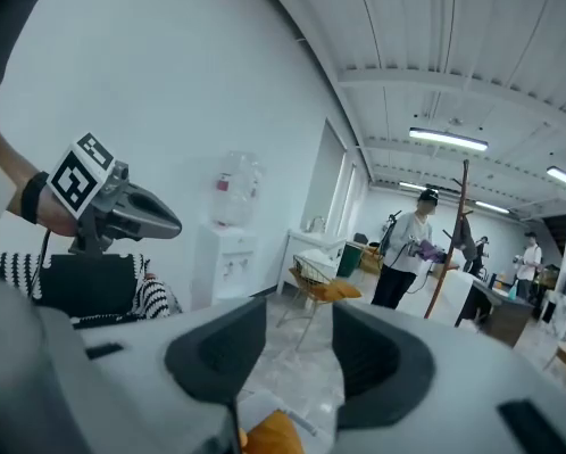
What distance separates the point at (213, 254) from the camera? Answer in feet. Answer in JSON.
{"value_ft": 3.1}
Find out if the point at (291, 191) is farther than 10 ft from the camera
Answer in JSON.
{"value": false}
Which one is less deep in the scene, the point at (339, 143) or the point at (267, 233)? Answer in JSON.
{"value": "point at (267, 233)"}
How far from the camera would you say the point at (355, 166) is? Answer in feet. Answer in JSON.
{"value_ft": 13.0}
How far is the point at (156, 146) from me, looking through this camera? Answer in feet. Answer in JSON.
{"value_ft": 2.2}
Camera distance of the point at (341, 196)? Answer in feet. Answer in JSON.
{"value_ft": 12.3}
how far is it the point at (213, 254) to the point at (339, 143)
Answer in feet. Answer in JSON.
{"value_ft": 9.9}
